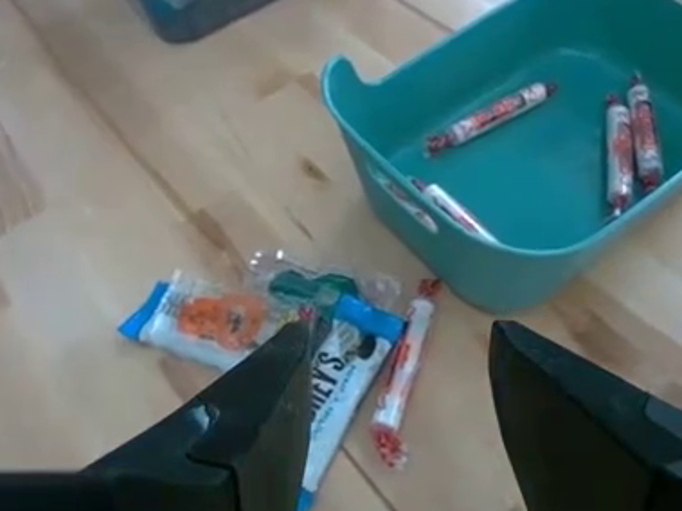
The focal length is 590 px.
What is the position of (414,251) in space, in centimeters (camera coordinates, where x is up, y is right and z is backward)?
(0.2, 3.7, -29.1)

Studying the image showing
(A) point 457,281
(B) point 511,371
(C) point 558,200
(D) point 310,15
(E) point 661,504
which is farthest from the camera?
(D) point 310,15

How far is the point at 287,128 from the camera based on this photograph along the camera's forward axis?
0.357 meters

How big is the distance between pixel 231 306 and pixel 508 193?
154 millimetres

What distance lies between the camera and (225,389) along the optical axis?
77 millimetres

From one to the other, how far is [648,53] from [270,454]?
34.2cm

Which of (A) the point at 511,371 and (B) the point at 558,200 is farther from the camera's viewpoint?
(B) the point at 558,200

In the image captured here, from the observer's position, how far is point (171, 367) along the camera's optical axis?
0.283 m

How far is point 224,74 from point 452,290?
21.7 cm

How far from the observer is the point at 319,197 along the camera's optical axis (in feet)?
1.072

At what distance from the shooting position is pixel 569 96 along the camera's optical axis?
0.338 m

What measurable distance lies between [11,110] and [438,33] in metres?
0.288

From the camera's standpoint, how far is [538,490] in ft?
0.281

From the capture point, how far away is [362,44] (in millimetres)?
389

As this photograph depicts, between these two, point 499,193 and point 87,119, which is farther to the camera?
point 87,119

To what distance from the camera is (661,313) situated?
0.268 metres

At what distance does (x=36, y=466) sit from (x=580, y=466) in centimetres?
26.2

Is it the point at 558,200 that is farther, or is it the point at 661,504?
the point at 558,200

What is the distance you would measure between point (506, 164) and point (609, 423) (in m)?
0.267

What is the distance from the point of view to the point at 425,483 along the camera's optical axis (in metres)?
0.242

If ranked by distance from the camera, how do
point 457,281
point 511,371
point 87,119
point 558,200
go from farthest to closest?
point 87,119 > point 558,200 > point 457,281 > point 511,371

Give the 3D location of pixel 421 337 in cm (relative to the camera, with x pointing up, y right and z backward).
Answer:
(-3.7, 3.7, -26.6)

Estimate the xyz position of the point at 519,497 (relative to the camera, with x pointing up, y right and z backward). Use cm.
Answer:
(-9.8, 7.2, -23.5)
